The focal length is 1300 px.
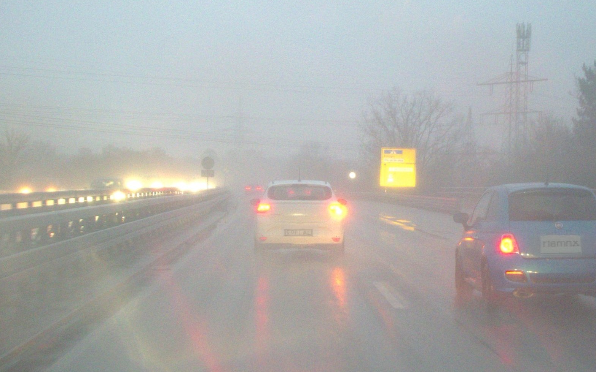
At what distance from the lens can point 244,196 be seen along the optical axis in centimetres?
2347

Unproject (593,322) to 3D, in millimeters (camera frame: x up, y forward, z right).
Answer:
(-1418, 13632, 3094)

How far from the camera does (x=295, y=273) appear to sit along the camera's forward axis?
23.4 m

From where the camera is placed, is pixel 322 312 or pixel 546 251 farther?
pixel 322 312

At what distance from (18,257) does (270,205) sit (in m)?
9.75

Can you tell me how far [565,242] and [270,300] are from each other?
10.4 meters

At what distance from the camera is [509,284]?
13676 millimetres

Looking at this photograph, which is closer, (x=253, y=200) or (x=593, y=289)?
(x=593, y=289)

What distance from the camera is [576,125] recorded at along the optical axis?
1374 centimetres

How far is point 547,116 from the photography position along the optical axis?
13.6 meters

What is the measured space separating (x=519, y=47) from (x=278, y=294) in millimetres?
10687

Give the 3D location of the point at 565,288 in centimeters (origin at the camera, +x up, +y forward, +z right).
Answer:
(-107, 1360, 279)

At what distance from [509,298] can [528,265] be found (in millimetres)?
394

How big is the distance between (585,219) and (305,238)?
1009cm

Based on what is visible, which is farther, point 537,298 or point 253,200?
point 253,200

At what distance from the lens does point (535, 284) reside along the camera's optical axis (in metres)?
13.5

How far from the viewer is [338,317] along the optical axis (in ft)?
76.6

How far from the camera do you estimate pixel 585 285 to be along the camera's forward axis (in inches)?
535

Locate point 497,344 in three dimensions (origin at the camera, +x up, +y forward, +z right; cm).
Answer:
(-165, 1363, 209)

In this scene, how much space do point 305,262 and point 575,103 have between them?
10341mm

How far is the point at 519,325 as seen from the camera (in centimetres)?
1364
